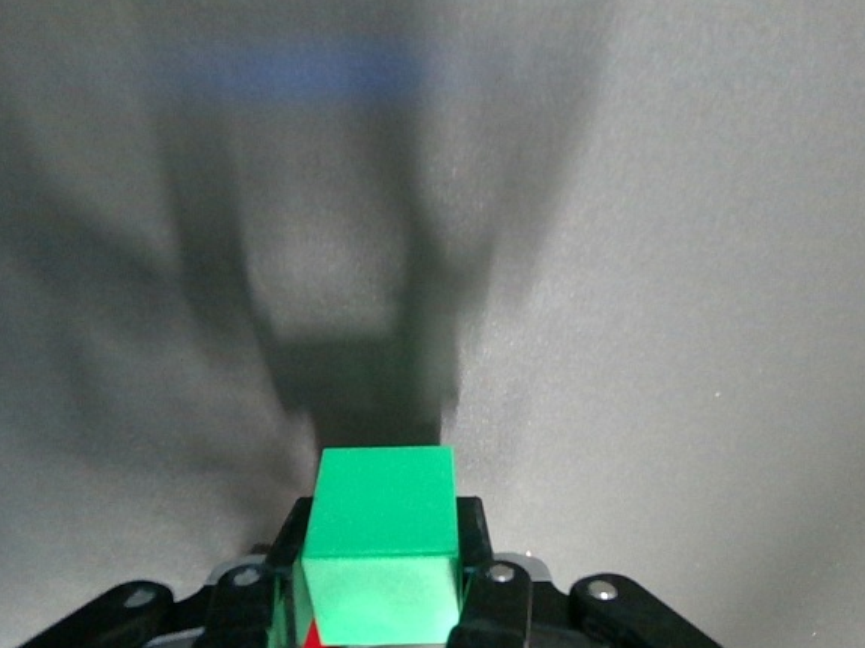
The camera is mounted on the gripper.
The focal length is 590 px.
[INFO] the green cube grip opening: 34mm.
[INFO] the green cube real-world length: 48mm.
